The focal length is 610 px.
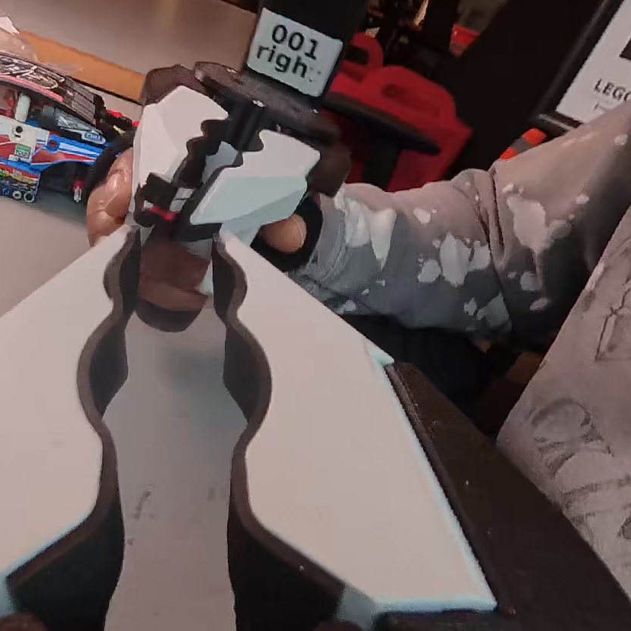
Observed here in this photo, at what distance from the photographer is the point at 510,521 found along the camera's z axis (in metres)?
0.08

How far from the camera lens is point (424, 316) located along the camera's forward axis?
45.2 cm

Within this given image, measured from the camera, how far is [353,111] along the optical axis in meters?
0.98

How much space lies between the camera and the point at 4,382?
83 millimetres

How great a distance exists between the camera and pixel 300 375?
0.310 ft

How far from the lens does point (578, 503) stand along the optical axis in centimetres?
28.8

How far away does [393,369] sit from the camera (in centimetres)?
9.9

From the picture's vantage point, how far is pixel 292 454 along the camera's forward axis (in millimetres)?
81
